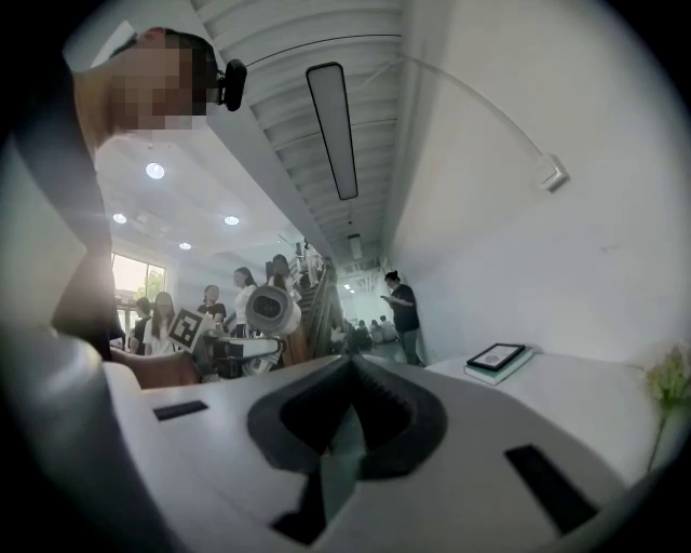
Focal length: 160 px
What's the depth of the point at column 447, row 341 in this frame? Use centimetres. 134.1
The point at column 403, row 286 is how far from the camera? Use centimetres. 230.6
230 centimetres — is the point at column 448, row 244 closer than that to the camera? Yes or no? yes
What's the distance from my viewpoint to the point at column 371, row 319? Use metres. 4.939
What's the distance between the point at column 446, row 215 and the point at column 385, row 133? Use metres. 1.057
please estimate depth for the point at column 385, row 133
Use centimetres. 127.2
